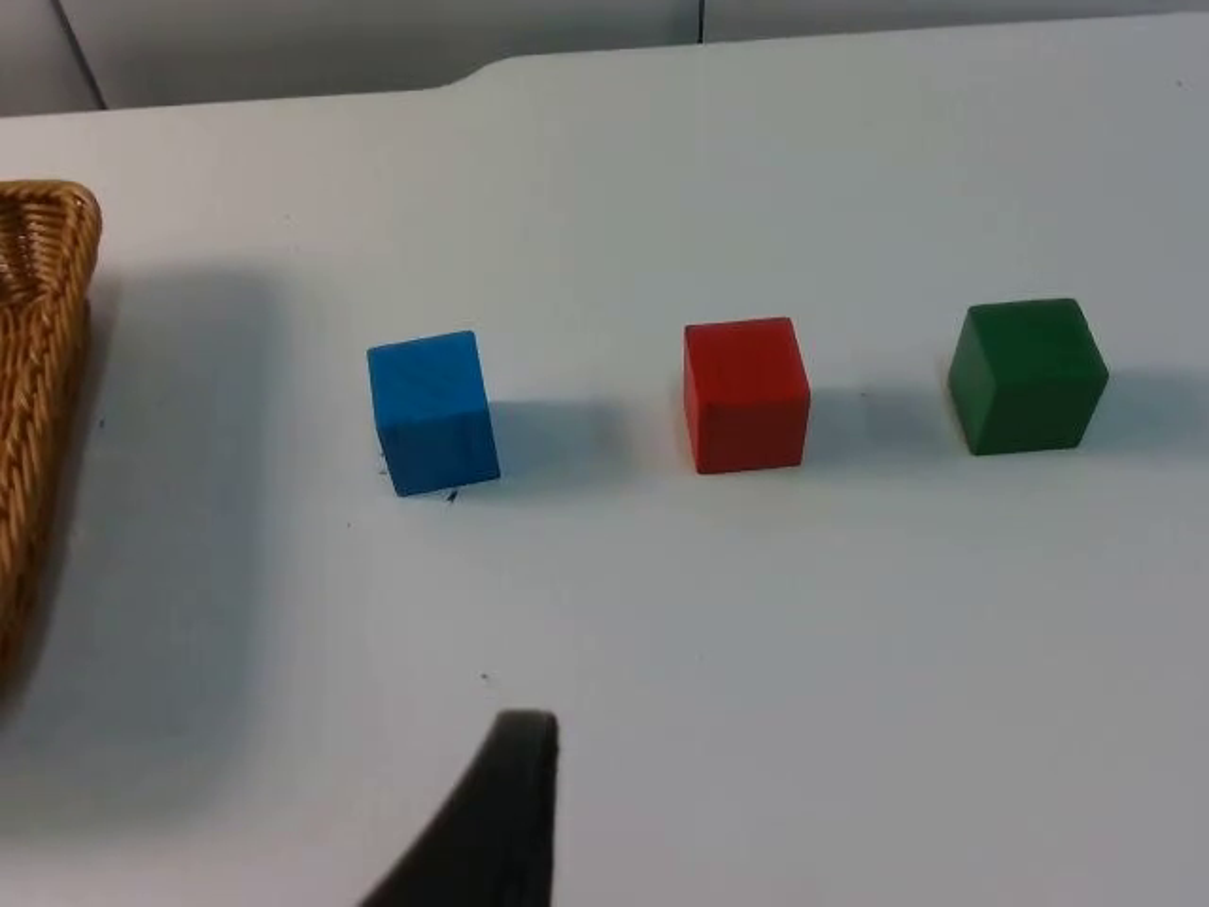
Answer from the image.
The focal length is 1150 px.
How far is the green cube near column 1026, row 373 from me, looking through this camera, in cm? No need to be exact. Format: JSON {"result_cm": 48}
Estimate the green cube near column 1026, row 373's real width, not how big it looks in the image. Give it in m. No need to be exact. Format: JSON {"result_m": 0.07}
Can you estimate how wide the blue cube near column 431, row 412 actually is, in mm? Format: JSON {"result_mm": 47}
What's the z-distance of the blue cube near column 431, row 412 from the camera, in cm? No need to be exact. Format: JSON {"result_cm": 49}
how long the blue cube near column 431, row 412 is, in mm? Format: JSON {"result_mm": 68}
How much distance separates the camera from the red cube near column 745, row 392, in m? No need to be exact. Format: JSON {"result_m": 0.49}
